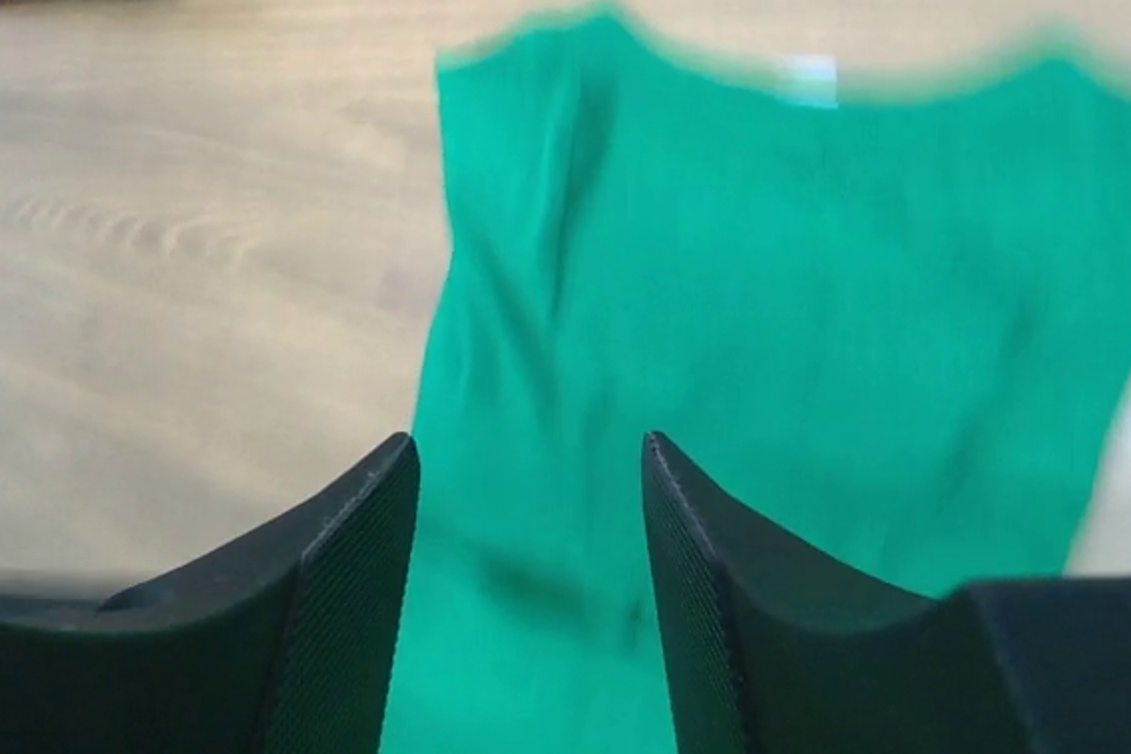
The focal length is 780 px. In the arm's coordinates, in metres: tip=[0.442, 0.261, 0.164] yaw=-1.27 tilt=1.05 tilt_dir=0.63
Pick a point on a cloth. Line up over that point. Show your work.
Cloth: pixel (873, 303)
Going straight down, the gripper lands at: (730, 434)
Offset right in the picture ≈ 0.047 m
Offset up in the picture ≈ 0.041 m
Picture right, in the arm's axes = (cos(yaw), sin(yaw)) = (cos(-1.27), sin(-1.27)) = (0.296, -0.955)
Picture up, in the arm's axes = (-sin(yaw), cos(yaw)) = (0.955, 0.296)
Move = offset right × picture right + offset up × picture up = 0.047 × (0.296, -0.955) + 0.041 × (0.955, 0.296) = (0.053, -0.033) m
Goal = tip + move = (0.442, 0.261) + (0.053, -0.033) = (0.495, 0.228) m
Distance to move = √(0.053² + (-0.033)²) = 0.062 m
Lined up to begin with (within 0.02 m)? 0.062 ≥ 0.02, so no
